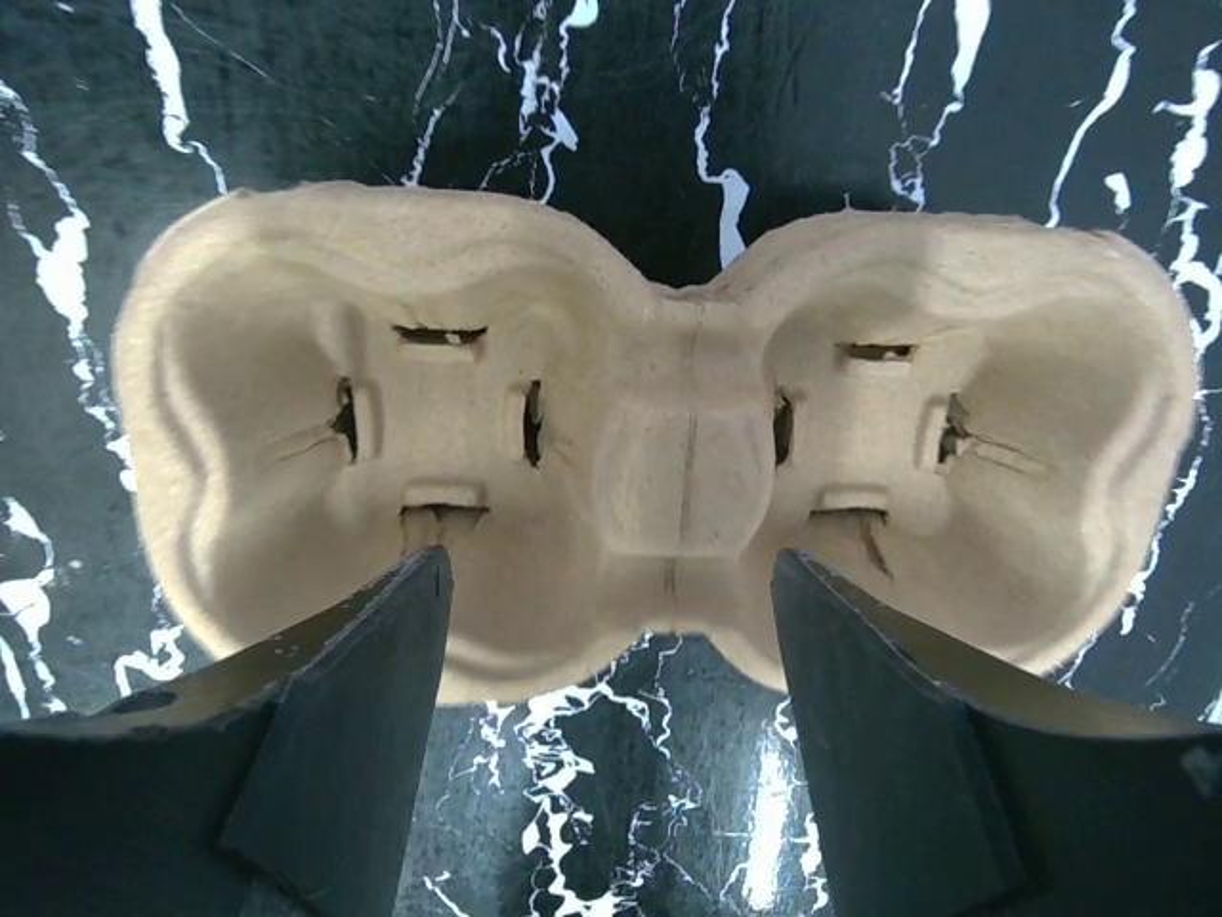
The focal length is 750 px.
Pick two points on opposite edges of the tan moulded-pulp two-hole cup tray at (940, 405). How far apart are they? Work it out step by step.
True size ≈ 21.1 cm
Edge pixels: (126, 429), (1169, 482)
Size in pixels = √((1169 - 126)² + (482 - 429)²) = 1044 px
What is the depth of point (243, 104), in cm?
18.4
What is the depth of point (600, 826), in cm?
29.1
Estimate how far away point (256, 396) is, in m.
0.15
